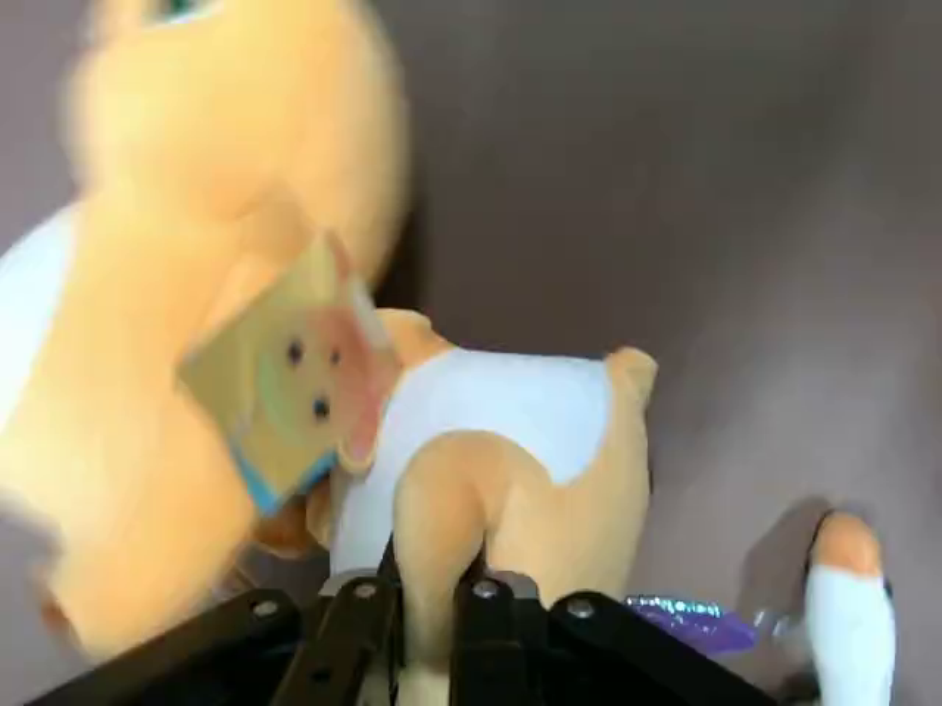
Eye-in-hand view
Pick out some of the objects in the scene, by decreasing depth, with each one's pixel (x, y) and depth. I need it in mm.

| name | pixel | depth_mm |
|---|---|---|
| purple shiny plastic wrapper | [707, 628] | 373 |
| large orange plush toy | [211, 140] | 155 |

